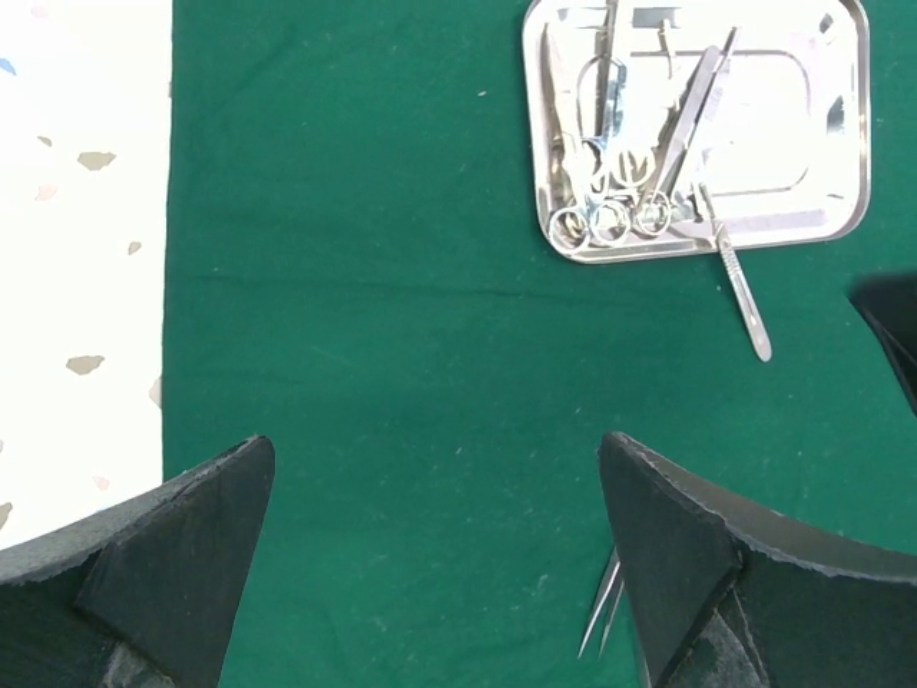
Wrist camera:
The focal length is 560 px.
**Question:** left/right distance from the fingertips to the small rectangular shiny steel tray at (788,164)
Give it in centimetres.
**Answer:** Right 23.0 cm.

**Question:** What's the remaining forward stroke to the small rectangular shiny steel tray? Give it in centimetres.
**Answer:** Approx. 26.4 cm.

